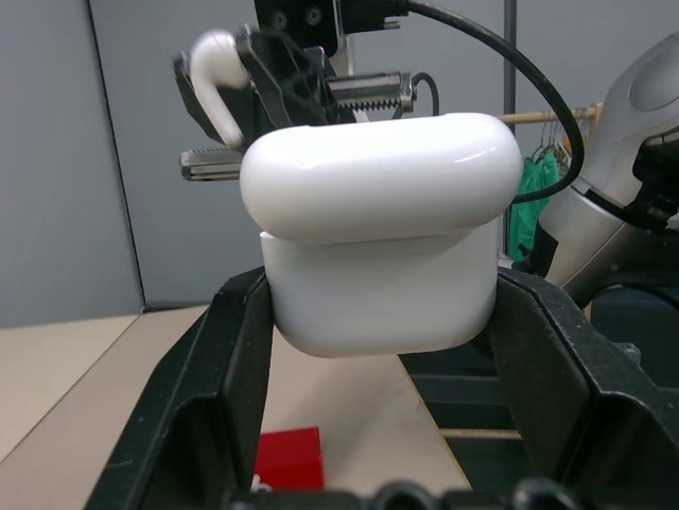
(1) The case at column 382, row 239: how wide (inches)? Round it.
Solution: 2
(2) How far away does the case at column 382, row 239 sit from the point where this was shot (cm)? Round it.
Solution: 8
